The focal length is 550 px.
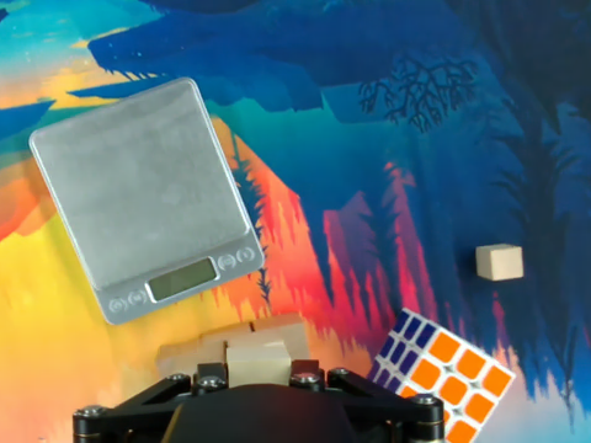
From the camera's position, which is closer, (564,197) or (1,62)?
(1,62)

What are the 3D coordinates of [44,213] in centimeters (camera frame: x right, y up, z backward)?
(-15.6, 0.5, -33.9)

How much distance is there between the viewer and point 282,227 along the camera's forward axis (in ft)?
1.19

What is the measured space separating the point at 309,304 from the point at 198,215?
0.10m

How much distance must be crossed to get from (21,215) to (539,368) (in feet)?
1.17

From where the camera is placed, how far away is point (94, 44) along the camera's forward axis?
337 mm

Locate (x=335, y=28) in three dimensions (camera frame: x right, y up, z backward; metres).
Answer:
(0.025, 0.122, -0.358)

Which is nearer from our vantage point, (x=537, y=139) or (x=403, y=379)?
(x=403, y=379)

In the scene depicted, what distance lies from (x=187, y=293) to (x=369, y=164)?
144 mm

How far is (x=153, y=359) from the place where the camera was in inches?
13.97

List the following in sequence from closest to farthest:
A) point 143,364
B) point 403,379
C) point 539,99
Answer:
point 403,379 → point 143,364 → point 539,99

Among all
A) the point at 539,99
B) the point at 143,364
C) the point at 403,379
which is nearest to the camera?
the point at 403,379

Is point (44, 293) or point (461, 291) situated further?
point (461, 291)

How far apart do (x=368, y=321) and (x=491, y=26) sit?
20.8 centimetres

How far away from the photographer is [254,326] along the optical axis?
349 mm

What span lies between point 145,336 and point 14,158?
138mm

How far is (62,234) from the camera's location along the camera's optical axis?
342mm

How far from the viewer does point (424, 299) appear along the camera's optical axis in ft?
1.24

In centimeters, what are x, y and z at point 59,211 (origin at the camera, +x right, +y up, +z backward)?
(-14.2, 0.6, -32.7)

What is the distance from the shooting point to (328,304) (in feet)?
1.21

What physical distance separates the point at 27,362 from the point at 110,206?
115 millimetres

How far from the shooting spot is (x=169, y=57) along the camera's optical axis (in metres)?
0.34

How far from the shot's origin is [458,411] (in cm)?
32.7
